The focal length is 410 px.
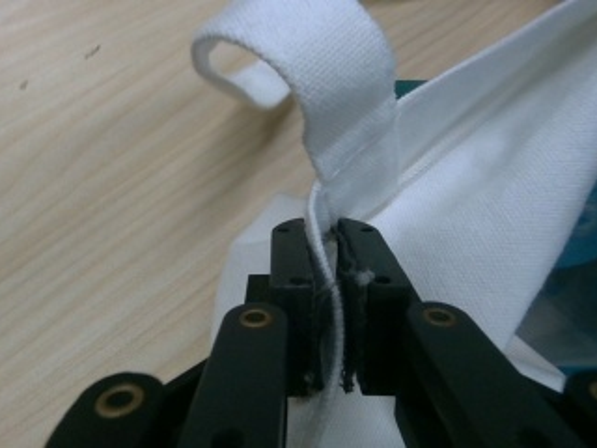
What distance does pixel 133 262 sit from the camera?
0.523 ft

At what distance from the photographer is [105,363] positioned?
14.6cm

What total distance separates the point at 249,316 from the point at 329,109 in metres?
0.051

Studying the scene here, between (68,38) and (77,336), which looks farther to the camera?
(68,38)

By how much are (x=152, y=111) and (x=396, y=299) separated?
15.1 centimetres

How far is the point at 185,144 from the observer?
180 millimetres

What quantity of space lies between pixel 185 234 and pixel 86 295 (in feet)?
0.144

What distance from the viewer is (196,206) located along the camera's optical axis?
0.561 ft

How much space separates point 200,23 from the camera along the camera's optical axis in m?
0.203

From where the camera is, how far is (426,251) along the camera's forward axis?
14.1 cm

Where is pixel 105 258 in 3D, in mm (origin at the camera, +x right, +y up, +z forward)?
(-77, -14, 159)

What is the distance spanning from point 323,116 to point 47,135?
139 millimetres

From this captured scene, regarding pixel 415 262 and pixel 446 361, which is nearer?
pixel 446 361

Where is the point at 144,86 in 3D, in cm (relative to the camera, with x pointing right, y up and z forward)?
(-7.2, 6.4, 18.6)

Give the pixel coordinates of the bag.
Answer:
(472, 196)

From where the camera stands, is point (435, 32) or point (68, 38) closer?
point (68, 38)

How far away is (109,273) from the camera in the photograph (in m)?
0.157

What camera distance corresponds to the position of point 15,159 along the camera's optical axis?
0.167m
